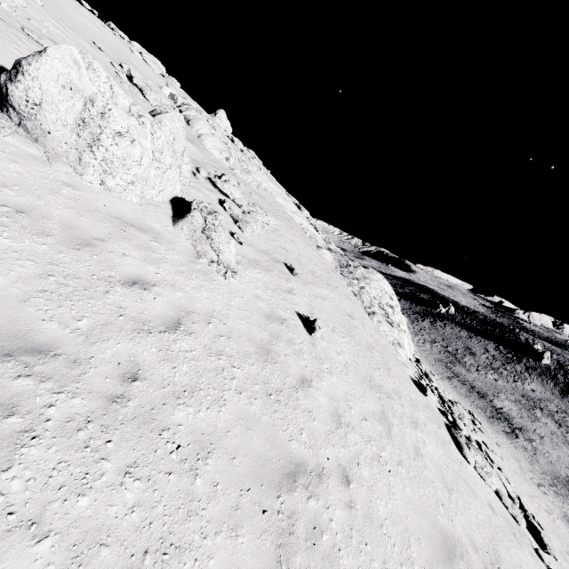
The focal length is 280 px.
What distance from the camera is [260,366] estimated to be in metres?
6.07

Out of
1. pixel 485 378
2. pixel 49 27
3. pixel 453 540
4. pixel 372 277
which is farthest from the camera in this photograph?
pixel 485 378

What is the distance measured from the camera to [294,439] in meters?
5.18

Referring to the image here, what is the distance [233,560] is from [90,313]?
376cm

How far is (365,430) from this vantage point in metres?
7.01

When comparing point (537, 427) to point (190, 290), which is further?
point (537, 427)

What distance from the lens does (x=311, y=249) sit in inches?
722

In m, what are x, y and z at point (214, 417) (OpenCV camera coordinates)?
(-1.08, 2.06, 4.41)

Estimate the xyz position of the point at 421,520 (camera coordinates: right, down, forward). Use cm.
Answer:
(284, 488, 588)

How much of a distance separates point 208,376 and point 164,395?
2.98ft

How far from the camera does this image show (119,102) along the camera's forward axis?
715 cm

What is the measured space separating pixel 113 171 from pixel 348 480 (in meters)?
8.41

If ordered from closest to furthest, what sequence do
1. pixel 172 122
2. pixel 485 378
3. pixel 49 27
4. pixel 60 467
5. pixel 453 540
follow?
pixel 60 467
pixel 453 540
pixel 172 122
pixel 49 27
pixel 485 378

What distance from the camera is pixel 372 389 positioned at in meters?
9.09

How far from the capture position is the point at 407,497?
6.14 m

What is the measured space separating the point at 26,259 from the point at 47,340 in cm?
153

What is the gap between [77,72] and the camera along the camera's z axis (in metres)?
5.90

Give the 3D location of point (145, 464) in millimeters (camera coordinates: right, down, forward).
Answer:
(-1631, 2110, 3334)

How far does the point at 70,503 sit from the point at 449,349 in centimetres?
6719

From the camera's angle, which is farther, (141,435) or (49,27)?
(49,27)

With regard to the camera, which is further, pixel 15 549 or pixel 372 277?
pixel 372 277

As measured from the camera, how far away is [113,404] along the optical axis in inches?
141

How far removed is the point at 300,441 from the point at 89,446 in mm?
3433
